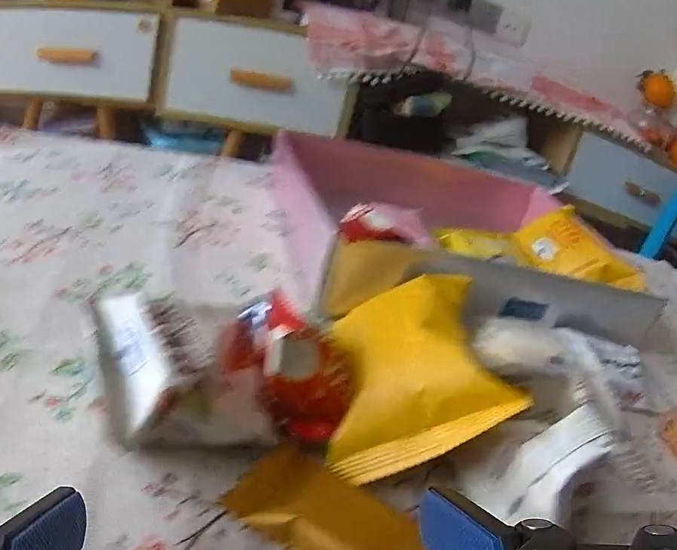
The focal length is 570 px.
Question: distance from point <299, 1> to point <452, 309> (millimeters)? Leave out the unit.
Answer: 1120

Question: What's the range from the camera to point <109, 501> (millimeters)? Leave out the unit.
Answer: 162

Question: distance camera point <467, 11>
(Unit: millimeters) Leave out the unit.
Answer: 1291

